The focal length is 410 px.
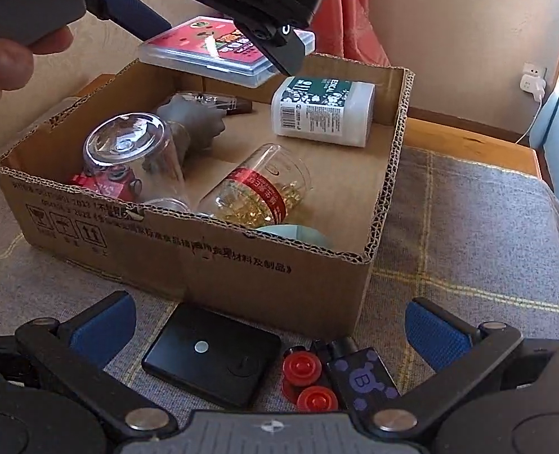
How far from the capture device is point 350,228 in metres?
0.284

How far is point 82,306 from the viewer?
249mm

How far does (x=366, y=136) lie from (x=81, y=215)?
9.00 inches

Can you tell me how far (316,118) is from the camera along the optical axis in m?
0.337

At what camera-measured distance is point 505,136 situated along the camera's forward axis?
52.07 inches

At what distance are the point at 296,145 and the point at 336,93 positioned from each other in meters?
0.057

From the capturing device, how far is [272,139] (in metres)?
0.366

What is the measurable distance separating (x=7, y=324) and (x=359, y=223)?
0.840 feet

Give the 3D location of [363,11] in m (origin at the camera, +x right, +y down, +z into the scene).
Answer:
(0.253, -0.636, 1.110)

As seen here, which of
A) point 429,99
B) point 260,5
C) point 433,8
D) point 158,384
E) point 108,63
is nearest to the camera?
point 260,5

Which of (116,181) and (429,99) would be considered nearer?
(116,181)

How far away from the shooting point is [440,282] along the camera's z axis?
0.270m

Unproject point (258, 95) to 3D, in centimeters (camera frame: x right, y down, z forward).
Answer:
(-2.2, -13.4, 41.4)

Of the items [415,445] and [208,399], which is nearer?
[415,445]

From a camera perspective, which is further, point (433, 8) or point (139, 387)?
point (433, 8)

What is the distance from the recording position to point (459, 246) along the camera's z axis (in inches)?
11.56

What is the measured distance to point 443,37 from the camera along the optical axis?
1.198m

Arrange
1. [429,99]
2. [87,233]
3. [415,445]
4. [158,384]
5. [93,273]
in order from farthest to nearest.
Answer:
[429,99]
[93,273]
[87,233]
[158,384]
[415,445]

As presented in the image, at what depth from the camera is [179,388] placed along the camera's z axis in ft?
0.710

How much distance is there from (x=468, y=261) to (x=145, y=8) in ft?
0.897

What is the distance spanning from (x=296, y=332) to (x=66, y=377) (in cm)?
17.8

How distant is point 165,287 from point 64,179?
0.141m

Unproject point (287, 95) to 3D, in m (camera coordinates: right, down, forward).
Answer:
(0.007, -0.111, 0.341)
